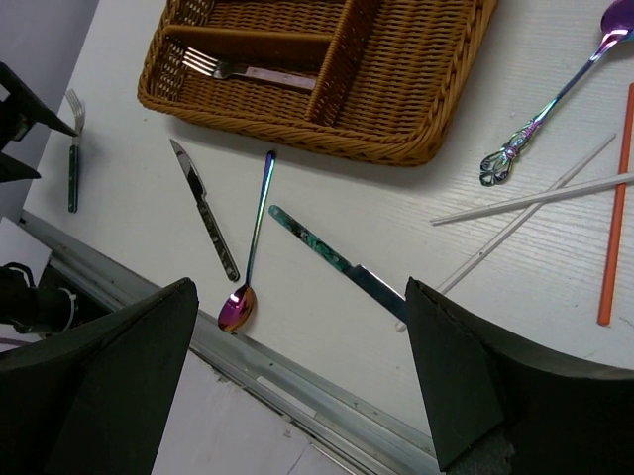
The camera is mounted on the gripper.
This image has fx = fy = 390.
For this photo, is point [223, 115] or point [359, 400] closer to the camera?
Point [359, 400]

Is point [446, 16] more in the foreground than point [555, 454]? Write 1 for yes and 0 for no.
0

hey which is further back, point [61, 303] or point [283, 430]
Point [61, 303]

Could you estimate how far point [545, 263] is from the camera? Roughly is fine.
Roughly 31 cm

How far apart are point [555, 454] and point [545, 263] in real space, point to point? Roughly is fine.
Roughly 28 cm

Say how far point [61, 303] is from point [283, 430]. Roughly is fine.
Roughly 37 cm

